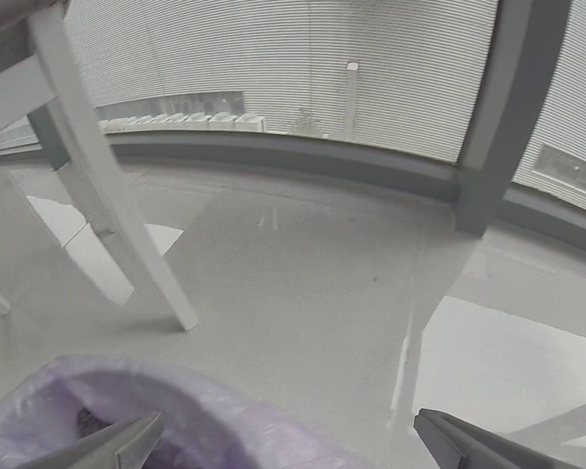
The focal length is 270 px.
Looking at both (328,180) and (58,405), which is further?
(328,180)

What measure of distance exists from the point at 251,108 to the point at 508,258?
0.703 metres

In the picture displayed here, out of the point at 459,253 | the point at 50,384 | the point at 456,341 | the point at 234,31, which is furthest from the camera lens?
the point at 234,31

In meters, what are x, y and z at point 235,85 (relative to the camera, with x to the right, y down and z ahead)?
(-0.146, -0.395, 0.682)

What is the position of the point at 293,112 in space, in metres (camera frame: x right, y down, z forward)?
(0.002, -0.312, 0.684)

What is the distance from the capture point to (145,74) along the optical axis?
2.388 ft

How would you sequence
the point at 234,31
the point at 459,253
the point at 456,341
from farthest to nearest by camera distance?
the point at 234,31, the point at 459,253, the point at 456,341

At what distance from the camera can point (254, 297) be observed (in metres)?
0.433

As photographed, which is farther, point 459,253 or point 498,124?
point 459,253

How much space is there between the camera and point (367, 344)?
36.2 cm

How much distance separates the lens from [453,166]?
0.587 metres

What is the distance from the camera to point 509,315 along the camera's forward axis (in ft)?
1.231

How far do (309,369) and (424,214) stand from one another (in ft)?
1.356

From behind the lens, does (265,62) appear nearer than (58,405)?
No

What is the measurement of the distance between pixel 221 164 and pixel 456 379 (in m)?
0.741

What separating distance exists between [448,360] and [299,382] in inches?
8.59

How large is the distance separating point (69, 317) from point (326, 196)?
59.6 cm

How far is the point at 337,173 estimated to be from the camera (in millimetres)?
670

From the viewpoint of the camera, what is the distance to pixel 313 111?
66.1cm

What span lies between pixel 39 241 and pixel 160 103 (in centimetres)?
54.9

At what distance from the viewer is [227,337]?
380mm

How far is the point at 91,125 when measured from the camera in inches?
7.59

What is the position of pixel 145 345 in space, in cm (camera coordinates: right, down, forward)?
(-23.4, 16.8, 37.2)
